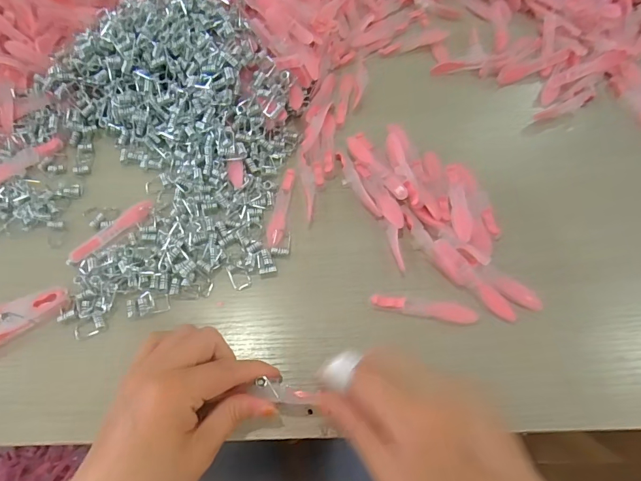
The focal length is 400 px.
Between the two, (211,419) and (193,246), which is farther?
(193,246)

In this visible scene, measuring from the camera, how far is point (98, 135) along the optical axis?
37.0 centimetres

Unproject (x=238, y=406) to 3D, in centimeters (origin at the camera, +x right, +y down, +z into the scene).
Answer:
(-5.1, 10.3, 24.6)

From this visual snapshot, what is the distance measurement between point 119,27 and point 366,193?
0.927ft

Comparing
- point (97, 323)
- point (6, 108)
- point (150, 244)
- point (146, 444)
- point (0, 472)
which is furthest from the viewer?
point (0, 472)

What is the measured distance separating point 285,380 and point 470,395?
121 mm

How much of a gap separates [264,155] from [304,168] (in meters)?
0.04

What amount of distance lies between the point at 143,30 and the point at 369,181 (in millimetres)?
257

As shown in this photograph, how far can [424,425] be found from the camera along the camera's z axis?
20.9 cm

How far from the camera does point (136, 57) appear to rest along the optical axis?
0.36 meters

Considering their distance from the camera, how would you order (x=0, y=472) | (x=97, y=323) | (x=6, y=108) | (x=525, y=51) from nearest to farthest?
(x=97, y=323), (x=6, y=108), (x=525, y=51), (x=0, y=472)

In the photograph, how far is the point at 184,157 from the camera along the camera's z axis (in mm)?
354

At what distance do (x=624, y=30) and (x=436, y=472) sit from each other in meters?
0.51

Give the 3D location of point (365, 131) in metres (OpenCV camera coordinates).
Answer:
(0.042, -0.105, 0.394)

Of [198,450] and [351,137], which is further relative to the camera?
[351,137]

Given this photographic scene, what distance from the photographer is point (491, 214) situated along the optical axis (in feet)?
1.16

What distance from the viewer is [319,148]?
14.81 inches

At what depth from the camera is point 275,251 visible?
32.4 centimetres

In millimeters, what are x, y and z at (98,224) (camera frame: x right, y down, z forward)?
(-188, -14, 323)

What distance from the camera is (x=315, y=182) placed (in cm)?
36.3

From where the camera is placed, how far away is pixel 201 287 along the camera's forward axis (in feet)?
1.01

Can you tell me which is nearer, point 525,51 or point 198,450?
point 198,450

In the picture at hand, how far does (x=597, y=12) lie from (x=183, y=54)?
45.0 cm
